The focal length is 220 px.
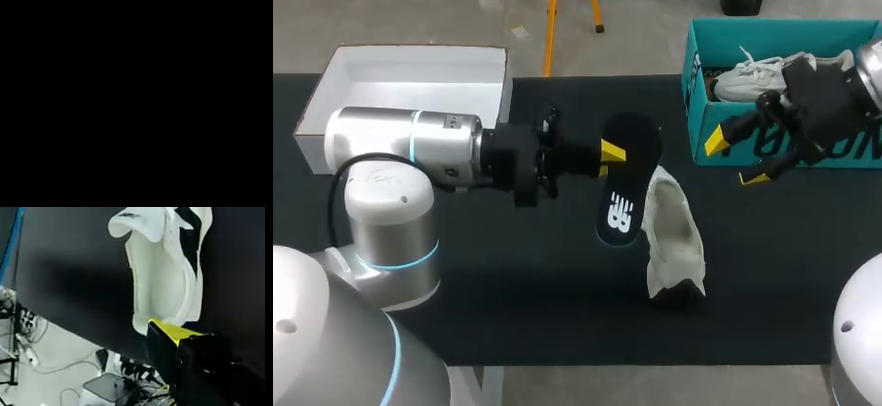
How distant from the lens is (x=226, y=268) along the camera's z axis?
12.63 inches

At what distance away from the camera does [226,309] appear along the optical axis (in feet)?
1.080

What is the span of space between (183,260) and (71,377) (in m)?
1.574

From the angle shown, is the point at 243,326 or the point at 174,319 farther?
the point at 243,326

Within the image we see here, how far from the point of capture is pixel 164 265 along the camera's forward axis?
0.293 meters

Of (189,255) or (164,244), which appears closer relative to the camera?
(164,244)

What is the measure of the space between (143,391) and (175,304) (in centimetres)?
97.4

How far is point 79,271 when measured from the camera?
1.548ft

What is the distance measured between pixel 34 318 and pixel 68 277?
4.690 feet

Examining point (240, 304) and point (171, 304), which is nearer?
point (171, 304)

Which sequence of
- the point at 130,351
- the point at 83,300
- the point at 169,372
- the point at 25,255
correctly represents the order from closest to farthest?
the point at 169,372 → the point at 130,351 → the point at 83,300 → the point at 25,255

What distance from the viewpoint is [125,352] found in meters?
0.432

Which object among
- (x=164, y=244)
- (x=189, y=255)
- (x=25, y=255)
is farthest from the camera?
(x=25, y=255)

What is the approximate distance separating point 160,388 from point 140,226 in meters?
1.030

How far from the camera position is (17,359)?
1976mm

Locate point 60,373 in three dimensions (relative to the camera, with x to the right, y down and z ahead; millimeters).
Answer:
(-540, 567, 1676)

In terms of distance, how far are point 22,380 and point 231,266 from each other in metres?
2.260

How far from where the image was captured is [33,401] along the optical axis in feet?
6.370

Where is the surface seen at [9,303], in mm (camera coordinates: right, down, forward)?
(-1121, 19, 1820)

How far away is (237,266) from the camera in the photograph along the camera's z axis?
31.1cm

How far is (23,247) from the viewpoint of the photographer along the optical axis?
1.895 ft

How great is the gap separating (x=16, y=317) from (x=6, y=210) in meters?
1.917

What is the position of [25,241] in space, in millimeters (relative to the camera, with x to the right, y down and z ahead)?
(-315, -185, 571)
